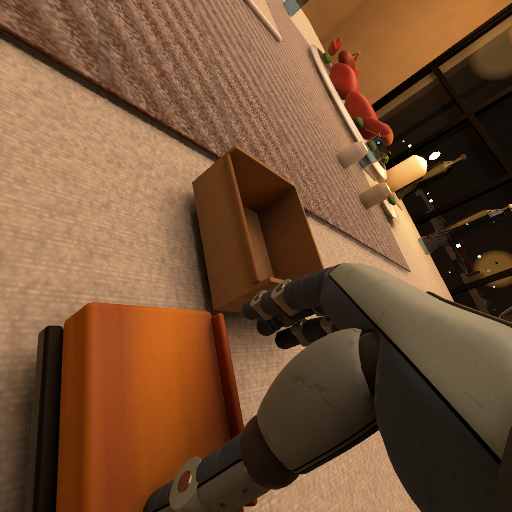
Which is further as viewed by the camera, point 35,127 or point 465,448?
point 35,127

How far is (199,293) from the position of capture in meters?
0.241

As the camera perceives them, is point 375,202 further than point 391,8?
No

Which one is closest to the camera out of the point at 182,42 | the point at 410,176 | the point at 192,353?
the point at 192,353

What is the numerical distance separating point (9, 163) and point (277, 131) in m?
0.451

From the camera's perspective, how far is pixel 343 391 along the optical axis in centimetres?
7.2

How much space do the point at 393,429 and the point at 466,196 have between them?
11.078ft

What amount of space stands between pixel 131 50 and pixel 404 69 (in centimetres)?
411.2

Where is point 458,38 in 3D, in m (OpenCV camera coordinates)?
(2.073, -2.227, 3.177)

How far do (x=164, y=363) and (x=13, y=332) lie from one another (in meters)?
0.073

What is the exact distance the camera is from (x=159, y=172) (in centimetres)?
26.9

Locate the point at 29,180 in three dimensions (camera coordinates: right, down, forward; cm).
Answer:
(-13.0, -4.3, 17.8)

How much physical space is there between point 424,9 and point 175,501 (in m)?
4.810

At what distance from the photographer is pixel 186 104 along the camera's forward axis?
0.342 metres

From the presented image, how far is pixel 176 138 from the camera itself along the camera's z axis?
312mm

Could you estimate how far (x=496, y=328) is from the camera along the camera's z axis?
6.2cm

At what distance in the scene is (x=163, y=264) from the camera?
0.227 m

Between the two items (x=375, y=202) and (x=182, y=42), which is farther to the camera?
(x=375, y=202)

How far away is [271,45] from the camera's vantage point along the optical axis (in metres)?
0.860

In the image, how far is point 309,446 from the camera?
0.245 ft

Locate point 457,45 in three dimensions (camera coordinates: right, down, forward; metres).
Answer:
(2.014, -2.104, 3.101)

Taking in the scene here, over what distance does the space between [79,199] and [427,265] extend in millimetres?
1498

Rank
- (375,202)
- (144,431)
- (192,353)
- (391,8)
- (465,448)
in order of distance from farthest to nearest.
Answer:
(391,8), (375,202), (192,353), (144,431), (465,448)
